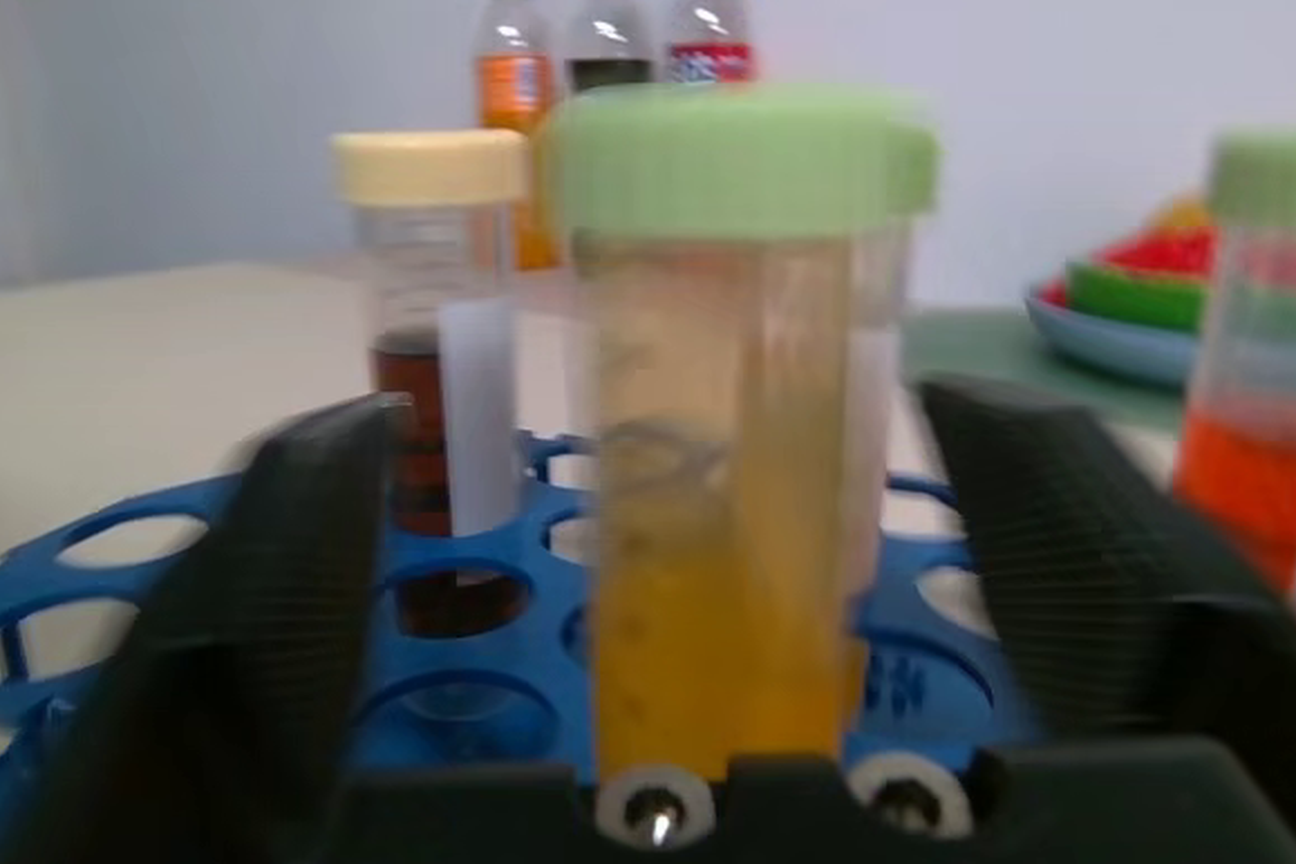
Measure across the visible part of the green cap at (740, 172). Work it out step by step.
True size ~ 1.3 cm
Edges: (740, 86), (740, 238)
Size in the image = 238 - 86 = 152 px
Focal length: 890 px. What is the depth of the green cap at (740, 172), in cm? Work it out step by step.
Depth = focal length * true size / size in the image = 890 * 1.3 / 152 = 7.6 cm
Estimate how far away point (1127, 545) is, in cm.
6.9
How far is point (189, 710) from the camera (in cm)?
6.6
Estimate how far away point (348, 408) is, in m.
0.10
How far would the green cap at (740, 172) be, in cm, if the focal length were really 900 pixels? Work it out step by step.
Depth = focal length * true size / size in the image = 900 * 1.3 / 152 = 7.7 cm
